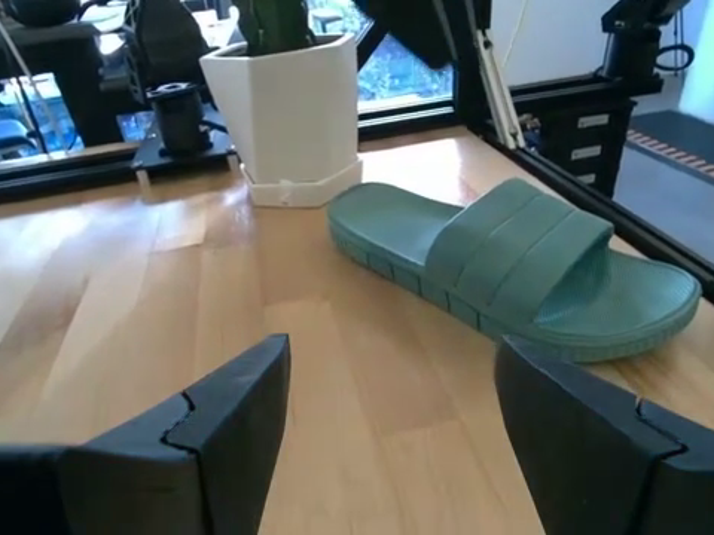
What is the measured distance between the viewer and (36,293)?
0.38 meters

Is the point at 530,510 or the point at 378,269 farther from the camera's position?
the point at 378,269

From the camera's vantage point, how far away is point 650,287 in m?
0.27

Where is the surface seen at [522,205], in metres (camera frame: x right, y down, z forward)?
(0.103, -0.038, 0.300)

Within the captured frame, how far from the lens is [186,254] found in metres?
0.41

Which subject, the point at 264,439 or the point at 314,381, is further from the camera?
the point at 314,381

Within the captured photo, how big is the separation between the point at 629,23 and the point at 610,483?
72.6 centimetres

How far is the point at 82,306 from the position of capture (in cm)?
36.2

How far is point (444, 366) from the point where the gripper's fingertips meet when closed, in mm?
178

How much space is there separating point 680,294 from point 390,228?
185 millimetres

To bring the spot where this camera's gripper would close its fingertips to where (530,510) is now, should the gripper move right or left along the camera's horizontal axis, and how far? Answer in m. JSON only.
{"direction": "right", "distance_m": 0.065}

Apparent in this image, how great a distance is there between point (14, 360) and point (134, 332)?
7.9 centimetres

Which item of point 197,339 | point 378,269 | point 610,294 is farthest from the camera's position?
point 378,269

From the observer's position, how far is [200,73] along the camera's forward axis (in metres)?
0.54

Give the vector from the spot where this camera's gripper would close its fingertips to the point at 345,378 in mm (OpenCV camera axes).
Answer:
(-16, 44, 168)

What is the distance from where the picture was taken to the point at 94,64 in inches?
30.36

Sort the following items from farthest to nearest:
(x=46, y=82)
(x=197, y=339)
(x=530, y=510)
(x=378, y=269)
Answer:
1. (x=46, y=82)
2. (x=378, y=269)
3. (x=197, y=339)
4. (x=530, y=510)

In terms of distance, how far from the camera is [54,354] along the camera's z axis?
31.8 centimetres

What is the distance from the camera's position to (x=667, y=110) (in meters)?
2.91

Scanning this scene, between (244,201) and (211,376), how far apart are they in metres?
0.43

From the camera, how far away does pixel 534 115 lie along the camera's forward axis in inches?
25.05

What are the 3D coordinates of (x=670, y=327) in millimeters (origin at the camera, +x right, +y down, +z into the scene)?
(166, 32, 254)

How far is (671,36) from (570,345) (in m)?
0.61

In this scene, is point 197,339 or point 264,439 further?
point 197,339

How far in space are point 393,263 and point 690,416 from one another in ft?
0.62

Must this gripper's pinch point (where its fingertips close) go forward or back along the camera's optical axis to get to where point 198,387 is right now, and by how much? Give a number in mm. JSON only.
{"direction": "back", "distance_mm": 33}

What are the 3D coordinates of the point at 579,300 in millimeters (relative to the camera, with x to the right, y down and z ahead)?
(127, 19, 276)
